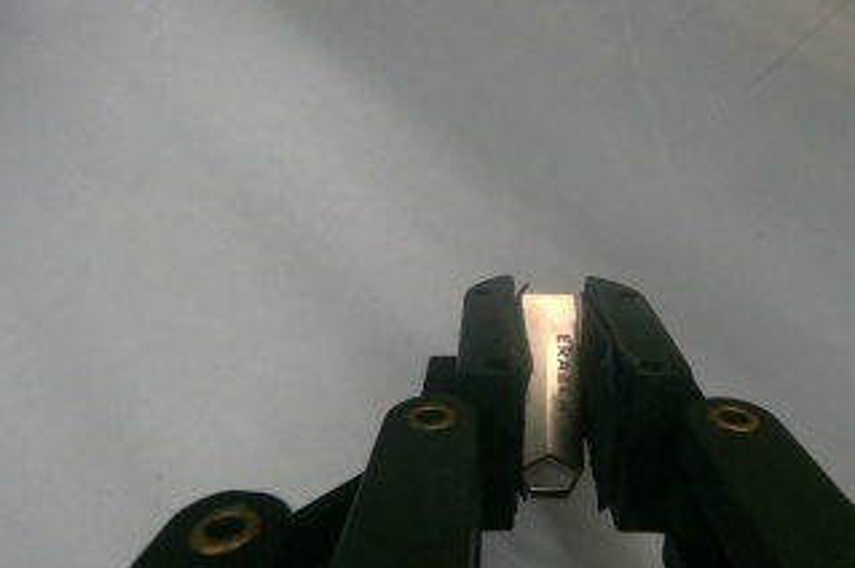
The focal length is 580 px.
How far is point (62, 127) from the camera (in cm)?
15.5
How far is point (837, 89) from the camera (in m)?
0.163
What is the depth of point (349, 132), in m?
0.154
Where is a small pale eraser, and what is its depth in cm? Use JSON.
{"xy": [553, 395], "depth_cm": 8.9}
